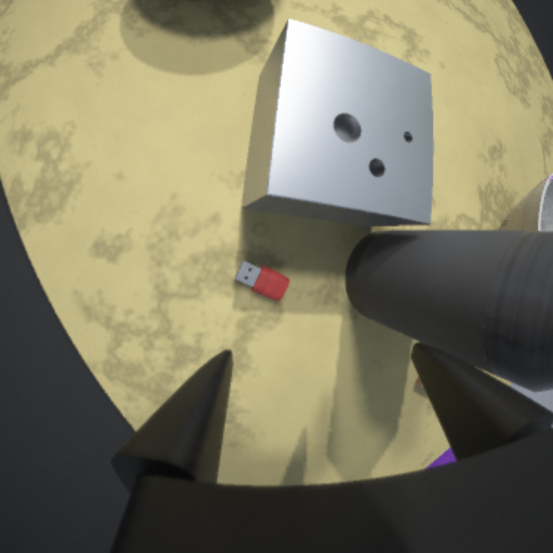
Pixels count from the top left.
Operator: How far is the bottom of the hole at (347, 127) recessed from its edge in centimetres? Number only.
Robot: 1
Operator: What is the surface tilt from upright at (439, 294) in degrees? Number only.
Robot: 0
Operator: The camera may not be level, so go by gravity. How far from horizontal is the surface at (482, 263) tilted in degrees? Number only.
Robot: 90
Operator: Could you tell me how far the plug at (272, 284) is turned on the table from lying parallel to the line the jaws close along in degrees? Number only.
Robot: 27
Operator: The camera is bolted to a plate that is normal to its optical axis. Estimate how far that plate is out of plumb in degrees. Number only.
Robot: 73
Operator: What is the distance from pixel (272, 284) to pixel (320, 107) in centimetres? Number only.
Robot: 10
